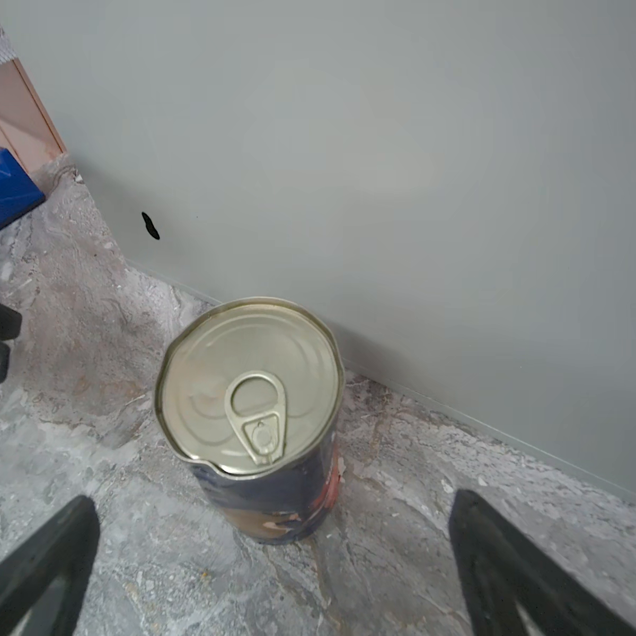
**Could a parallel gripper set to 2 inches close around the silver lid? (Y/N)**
N

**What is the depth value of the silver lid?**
From the viewpoint of this photo, the silver lid is 5 inches away.

